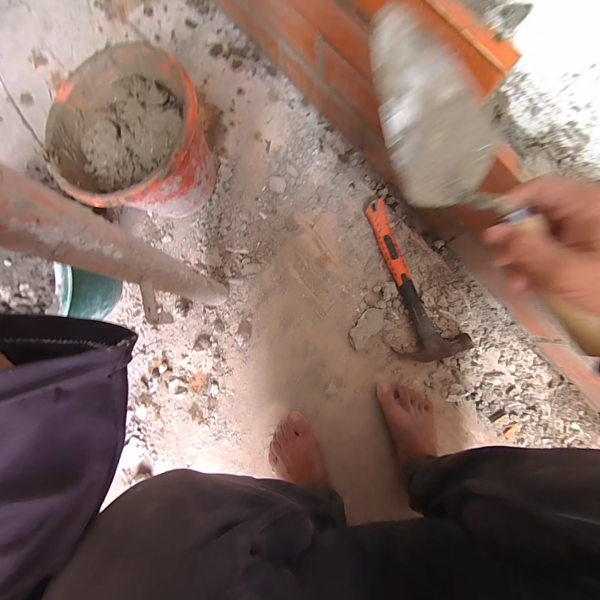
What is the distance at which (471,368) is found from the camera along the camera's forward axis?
47.1 cm

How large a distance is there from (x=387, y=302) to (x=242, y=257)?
0.299 m

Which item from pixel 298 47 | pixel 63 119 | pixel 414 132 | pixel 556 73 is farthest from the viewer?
pixel 298 47

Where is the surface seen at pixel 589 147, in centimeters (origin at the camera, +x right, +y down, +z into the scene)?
(29.3, -15.4, 25.9)

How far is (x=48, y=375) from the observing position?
12.3 centimetres

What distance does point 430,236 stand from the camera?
511 millimetres

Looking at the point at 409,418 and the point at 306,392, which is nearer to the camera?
the point at 409,418

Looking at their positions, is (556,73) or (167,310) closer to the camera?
(556,73)

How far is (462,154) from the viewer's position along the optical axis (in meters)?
0.228

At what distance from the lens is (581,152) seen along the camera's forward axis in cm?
26.6

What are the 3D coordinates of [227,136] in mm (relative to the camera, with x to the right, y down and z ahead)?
(-153, -346, 540)

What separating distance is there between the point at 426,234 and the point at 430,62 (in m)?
0.349

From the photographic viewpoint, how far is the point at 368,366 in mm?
486

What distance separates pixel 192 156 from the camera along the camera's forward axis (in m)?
0.402

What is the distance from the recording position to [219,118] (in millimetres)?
544

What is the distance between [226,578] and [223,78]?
2.520ft

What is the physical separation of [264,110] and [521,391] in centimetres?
74.4

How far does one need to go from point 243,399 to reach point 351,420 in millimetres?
213

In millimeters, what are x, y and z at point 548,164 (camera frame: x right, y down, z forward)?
(281, -153, 288)

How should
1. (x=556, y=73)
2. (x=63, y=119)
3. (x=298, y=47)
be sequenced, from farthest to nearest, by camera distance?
1. (x=298, y=47)
2. (x=63, y=119)
3. (x=556, y=73)

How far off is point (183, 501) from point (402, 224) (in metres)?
0.518

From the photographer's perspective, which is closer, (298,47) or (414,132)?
(414,132)

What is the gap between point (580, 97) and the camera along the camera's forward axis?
9.45 inches
